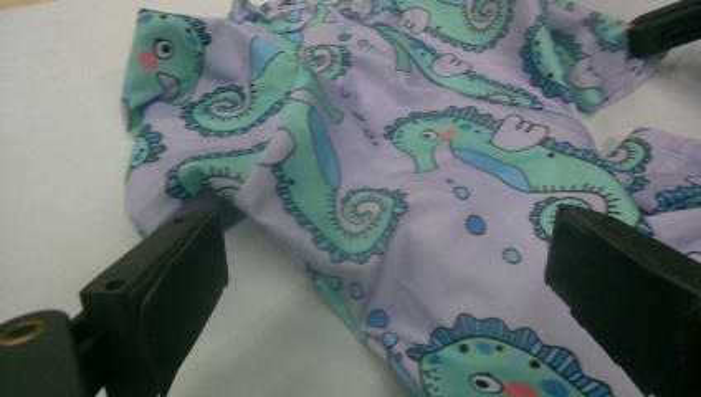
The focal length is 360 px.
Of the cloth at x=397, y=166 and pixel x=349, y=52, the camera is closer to the cloth at x=397, y=166.
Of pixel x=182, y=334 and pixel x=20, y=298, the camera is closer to pixel x=182, y=334.
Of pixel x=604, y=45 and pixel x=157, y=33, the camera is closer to pixel x=157, y=33.
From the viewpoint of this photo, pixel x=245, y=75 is 0.180 meters away.
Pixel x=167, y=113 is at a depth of 0.172 meters.
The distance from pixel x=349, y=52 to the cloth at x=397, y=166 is 0.092 meters.
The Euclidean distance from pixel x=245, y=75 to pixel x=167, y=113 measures 0.042 meters.
